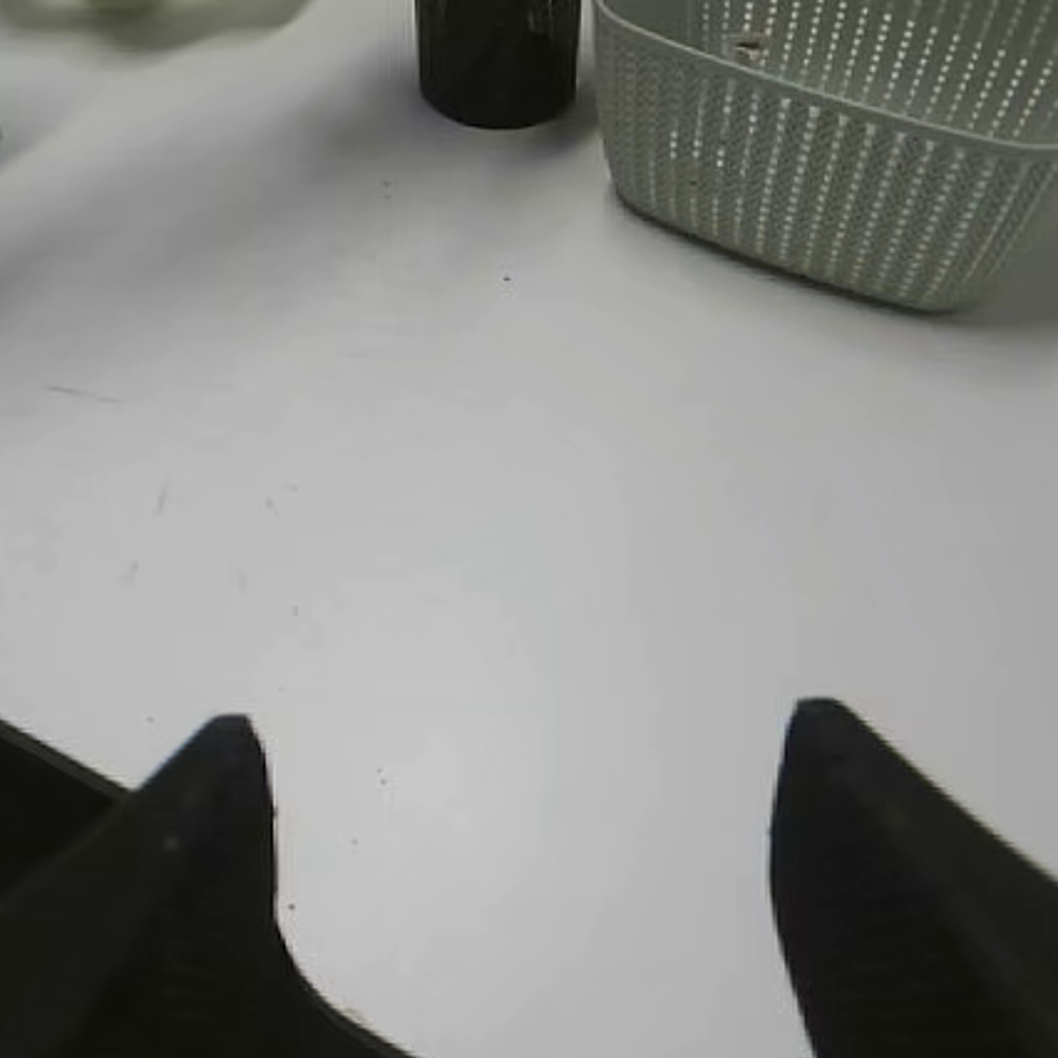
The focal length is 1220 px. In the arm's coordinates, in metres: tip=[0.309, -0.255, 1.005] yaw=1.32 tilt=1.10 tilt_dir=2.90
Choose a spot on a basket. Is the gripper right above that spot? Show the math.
Basket: pixel (860, 127)
Spot straight below the gripper: below the picture
Gap right in the picture ~ 0.125 m
Gap up in the picture ~ 0.342 m
Picture right, in the arm's axes = (cos(yaw), sin(yaw)) = (cos(1.32), sin(1.32)) = (0.248, 0.969)
Picture up, in the arm's axes = (-sin(yaw), cos(yaw)) = (-0.969, 0.248)
Move = gap right * picture right + gap up * picture up = 0.125 * (0.248, 0.969) + 0.342 * (-0.969, 0.248) = (-0.300, 0.206) m
Target = tip + move = (0.309, -0.255) + (-0.300, 0.206) = (0.009, -0.049) m
Length of the move = sqrt((-0.300)**2 + 0.206**2) = 0.364 m
Lined up (within 0.02 m)? 0.364 >= 0.02, so no
